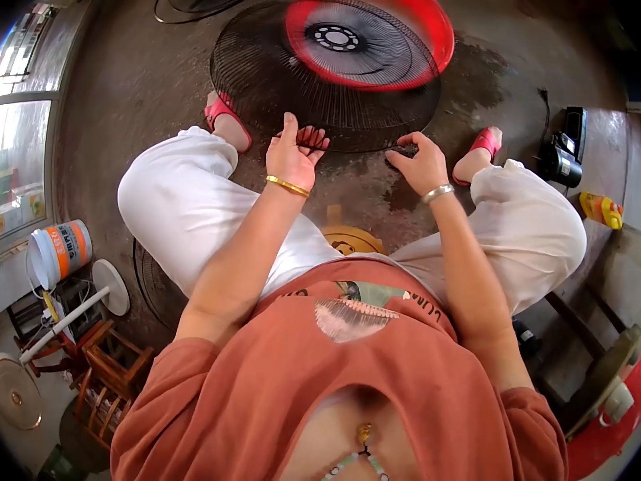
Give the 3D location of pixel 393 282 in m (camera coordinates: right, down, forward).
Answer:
(0.096, 0.055, 0.313)

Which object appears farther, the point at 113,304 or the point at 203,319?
the point at 113,304

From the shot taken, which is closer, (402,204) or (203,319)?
(203,319)

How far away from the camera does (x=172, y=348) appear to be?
23.2 cm

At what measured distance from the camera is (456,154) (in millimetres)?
630

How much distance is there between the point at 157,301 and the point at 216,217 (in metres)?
0.86

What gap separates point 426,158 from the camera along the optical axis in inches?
13.01

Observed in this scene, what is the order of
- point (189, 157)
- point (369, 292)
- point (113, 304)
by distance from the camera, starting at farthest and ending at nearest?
point (113, 304) → point (189, 157) → point (369, 292)

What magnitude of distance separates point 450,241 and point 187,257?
373mm

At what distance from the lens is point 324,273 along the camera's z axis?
34.8 centimetres

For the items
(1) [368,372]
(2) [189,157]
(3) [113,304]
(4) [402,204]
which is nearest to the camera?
(1) [368,372]

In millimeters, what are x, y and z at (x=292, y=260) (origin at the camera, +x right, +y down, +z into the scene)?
(-47, 34, 410)

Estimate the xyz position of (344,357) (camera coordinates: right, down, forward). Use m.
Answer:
(0.021, 0.103, 0.199)

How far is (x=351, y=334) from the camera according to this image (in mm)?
230

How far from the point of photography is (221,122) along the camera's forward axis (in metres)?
0.59

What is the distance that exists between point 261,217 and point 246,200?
112mm

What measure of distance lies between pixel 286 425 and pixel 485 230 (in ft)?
1.36

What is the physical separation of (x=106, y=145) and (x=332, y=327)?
1140 millimetres

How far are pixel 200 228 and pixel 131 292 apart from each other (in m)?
1.01

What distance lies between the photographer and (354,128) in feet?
2.09

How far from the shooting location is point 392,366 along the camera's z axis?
18.6 centimetres

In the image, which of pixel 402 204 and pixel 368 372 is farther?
pixel 402 204

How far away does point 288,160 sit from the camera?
31.7 cm
